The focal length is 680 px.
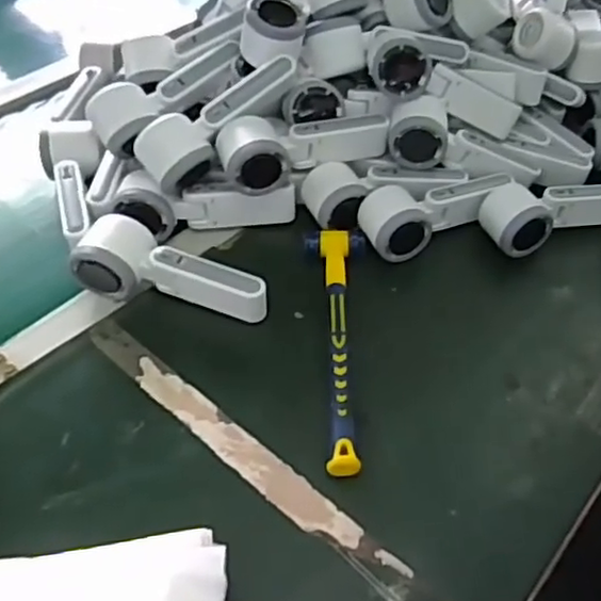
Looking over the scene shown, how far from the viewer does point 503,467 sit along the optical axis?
0.503 metres

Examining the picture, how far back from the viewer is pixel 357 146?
66.3 cm

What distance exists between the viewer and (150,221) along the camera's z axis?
0.648 metres

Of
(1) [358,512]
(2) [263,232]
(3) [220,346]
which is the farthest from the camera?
(2) [263,232]

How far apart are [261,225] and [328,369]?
191 millimetres

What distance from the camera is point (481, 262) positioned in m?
0.649

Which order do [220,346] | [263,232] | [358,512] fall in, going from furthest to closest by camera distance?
[263,232] → [220,346] → [358,512]

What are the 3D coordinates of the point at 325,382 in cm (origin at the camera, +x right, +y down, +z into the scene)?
(2.2, 6.5, 54.8)

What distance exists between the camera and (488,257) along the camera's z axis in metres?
0.649

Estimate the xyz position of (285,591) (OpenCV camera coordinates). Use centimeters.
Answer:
(-0.8, 19.3, 46.6)

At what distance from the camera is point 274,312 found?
24.01 inches

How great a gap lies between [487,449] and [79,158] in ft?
1.594

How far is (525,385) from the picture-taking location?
0.553m

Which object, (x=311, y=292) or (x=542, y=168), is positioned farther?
(x=542, y=168)

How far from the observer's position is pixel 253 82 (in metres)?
0.627

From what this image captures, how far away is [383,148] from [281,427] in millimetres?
298

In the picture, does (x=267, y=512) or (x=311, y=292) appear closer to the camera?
(x=267, y=512)

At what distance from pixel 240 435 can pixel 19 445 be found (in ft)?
0.513

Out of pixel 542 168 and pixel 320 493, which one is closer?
pixel 320 493

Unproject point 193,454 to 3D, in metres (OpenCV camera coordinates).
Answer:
(-0.077, 0.115, 0.531)

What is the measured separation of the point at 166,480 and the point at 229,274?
0.171m

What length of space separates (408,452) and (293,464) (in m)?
0.087

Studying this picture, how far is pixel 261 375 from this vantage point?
568 millimetres
